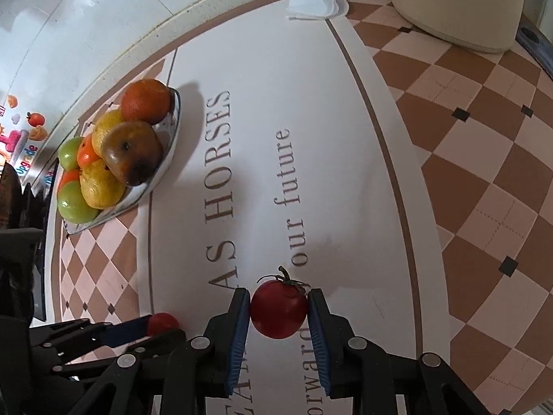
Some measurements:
[request] If this picture were rotated 180 degrees, would the small red fruit at column 278, row 304 end up to the left or right of the green apple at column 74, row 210?
[reply] left
[request] To nest the small red fruit at column 278, row 304 onto the green apple, which horizontal direction must the small red fruit at column 278, row 304 move as the camera sees it: right or left?
[reply] left
[request] If depth is the z coordinate along the optical axis, pointing away from the lens, is the depth of the small red fruit at column 278, row 304 lower than that of the green apple?
[reply] yes
[request] If a banner gradually covered the image from the top down, which of the green apple or the small red fruit at column 278, row 304 would be hidden first?
[reply] the green apple
